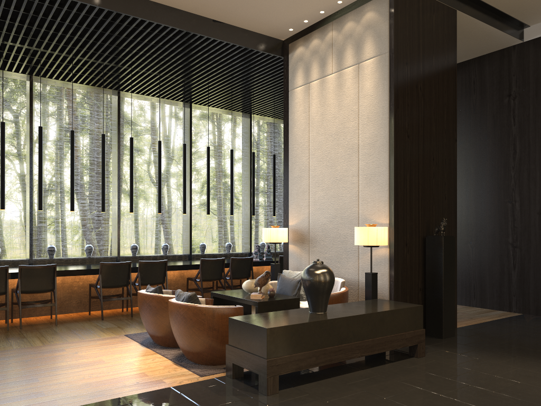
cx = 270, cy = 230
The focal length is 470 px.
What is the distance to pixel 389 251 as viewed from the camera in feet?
18.1

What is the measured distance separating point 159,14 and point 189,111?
379 centimetres

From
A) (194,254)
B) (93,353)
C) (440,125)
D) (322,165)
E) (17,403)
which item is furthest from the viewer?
(194,254)

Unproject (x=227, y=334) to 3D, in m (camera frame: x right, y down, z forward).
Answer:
(-0.39, 0.97, 4.34)

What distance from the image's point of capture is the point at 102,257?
28.7 ft

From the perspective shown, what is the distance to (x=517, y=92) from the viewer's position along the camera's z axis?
7.27 meters

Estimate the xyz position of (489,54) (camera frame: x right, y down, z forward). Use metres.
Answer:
(3.57, -2.88, 7.63)

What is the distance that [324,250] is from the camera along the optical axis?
21.1ft

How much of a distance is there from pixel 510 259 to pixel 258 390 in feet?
17.7

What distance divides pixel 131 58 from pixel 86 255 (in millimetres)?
3604

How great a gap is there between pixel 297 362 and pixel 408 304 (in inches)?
63.8

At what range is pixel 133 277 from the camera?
7807 millimetres

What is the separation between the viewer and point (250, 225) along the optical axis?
10.6 m

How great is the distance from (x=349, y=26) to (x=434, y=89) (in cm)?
135

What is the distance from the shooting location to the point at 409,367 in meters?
4.35

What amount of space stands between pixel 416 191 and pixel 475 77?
346cm

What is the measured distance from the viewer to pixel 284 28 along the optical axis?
673cm

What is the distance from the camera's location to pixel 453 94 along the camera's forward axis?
6.11m

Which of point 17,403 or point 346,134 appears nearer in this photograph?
point 17,403

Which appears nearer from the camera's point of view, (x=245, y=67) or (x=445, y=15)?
(x=445, y=15)

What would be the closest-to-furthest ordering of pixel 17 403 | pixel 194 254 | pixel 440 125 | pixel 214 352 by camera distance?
1. pixel 17 403
2. pixel 214 352
3. pixel 440 125
4. pixel 194 254

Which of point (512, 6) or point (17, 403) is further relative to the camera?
point (512, 6)

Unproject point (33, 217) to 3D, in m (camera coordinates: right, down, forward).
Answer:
(-10.01, -0.56, 19.76)
